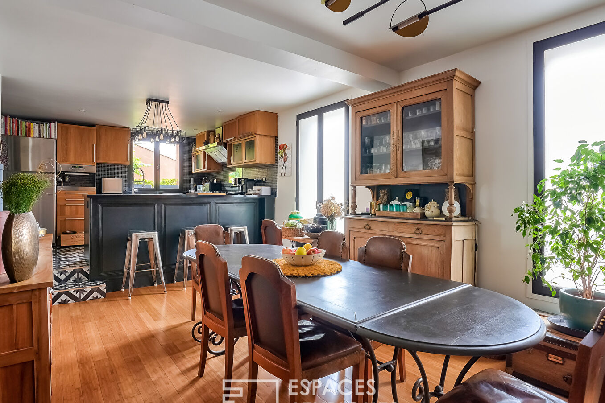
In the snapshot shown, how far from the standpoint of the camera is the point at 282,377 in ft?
5.31

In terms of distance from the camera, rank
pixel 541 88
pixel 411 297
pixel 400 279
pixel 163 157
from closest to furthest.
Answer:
pixel 411 297 < pixel 400 279 < pixel 541 88 < pixel 163 157

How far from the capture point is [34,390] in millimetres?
1465

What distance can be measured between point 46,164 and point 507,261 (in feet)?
23.8

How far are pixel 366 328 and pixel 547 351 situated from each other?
169 cm

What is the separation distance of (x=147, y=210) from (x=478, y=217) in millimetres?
4068

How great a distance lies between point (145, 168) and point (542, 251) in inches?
312

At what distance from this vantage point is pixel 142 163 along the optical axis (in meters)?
8.21

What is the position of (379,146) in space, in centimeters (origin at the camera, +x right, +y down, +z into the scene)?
(84, -60, 378)

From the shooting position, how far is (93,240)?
4.38 meters

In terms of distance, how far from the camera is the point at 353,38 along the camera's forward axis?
10.6 feet

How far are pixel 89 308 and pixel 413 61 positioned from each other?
4446 millimetres

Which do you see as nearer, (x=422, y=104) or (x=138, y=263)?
(x=422, y=104)

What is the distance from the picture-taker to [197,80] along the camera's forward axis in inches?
176

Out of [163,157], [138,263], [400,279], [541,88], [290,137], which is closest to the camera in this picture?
[400,279]

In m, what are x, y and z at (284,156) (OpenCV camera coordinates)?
(-0.29, -0.77, 5.94)

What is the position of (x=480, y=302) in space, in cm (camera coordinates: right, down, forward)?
(83, 47, 161)

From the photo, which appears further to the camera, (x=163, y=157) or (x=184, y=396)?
(x=163, y=157)

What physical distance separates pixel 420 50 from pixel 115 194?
4.03m

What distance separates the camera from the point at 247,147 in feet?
20.8

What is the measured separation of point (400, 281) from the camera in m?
1.98

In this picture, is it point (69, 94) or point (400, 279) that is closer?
point (400, 279)

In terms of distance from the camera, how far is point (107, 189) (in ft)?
24.0
